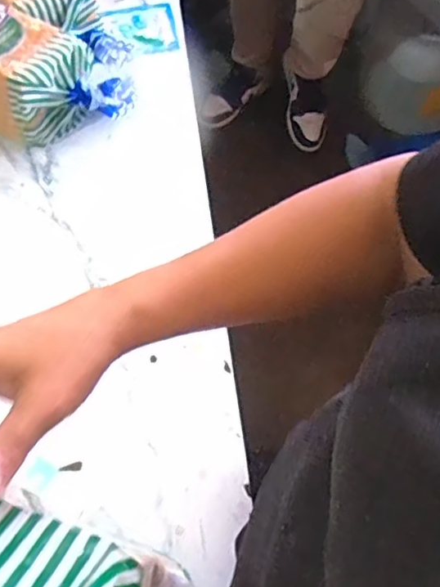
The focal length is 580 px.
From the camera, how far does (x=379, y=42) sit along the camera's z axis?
3.823ft

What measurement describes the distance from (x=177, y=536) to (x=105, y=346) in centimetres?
27.7

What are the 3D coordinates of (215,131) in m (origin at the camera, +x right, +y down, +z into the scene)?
(-0.015, -0.475, 1.642)

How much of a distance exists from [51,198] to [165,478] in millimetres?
356

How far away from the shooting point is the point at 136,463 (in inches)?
22.69

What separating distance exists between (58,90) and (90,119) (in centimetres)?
6.9

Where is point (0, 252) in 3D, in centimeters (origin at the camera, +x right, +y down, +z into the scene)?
(-25.4, -5.1, 69.0)

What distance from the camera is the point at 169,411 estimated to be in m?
0.602

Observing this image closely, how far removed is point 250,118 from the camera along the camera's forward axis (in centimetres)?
157.5

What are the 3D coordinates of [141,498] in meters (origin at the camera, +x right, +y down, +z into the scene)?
(-0.068, 0.175, 0.556)

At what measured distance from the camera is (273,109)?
151.3 cm

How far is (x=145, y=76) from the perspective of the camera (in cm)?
76.3

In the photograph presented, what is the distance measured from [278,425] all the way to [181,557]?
0.449 ft

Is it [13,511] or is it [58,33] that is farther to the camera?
[58,33]

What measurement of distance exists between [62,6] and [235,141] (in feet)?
3.168

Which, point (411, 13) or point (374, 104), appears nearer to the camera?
point (411, 13)

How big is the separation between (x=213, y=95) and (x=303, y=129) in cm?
29.2

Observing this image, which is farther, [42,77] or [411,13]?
[411,13]

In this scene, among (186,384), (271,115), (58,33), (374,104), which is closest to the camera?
(186,384)

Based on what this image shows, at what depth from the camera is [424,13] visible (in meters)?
1.025

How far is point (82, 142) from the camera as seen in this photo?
0.738 metres

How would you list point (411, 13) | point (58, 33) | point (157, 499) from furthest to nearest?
point (411, 13)
point (58, 33)
point (157, 499)

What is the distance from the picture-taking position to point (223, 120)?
5.267ft
